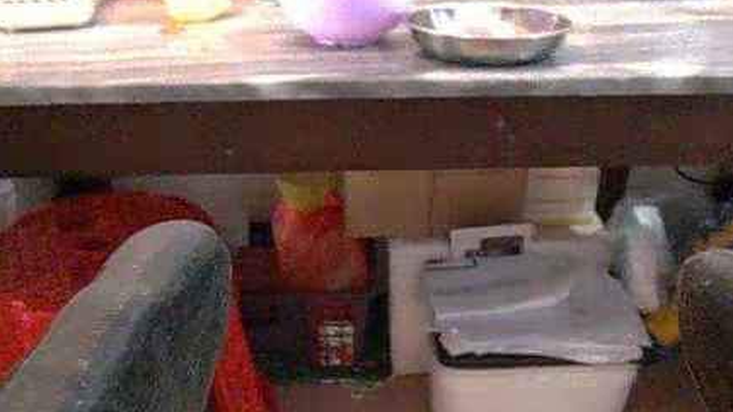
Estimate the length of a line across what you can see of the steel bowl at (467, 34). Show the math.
True size ≈ 12.8 cm
Edge pixels: (413, 34), (565, 34)
Apparent size = 565 − 413 = 152 px
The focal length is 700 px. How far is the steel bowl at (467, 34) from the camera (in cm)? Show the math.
Depth = focal length × true size ÷ apparent size = 700 × 12.8 ÷ 152 = 58.9 cm
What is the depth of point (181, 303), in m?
0.08
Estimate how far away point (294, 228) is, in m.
1.19
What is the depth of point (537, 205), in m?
1.23
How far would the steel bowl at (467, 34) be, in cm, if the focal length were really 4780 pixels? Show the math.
Depth = focal length × true size ÷ apparent size = 4780 × 12.8 ÷ 152 = 402.5 cm
